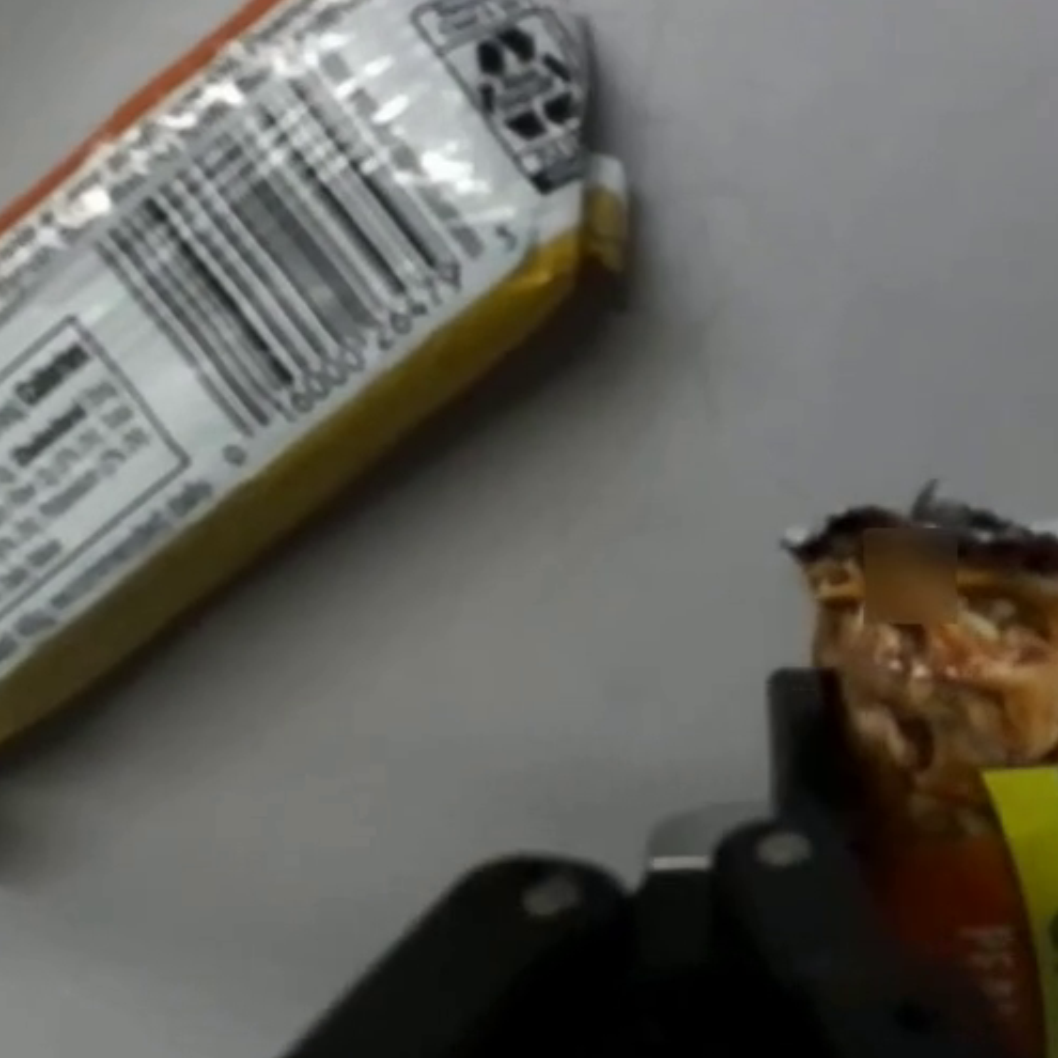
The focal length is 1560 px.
The width of the barcode at (287, 255) is 3 centimeters.
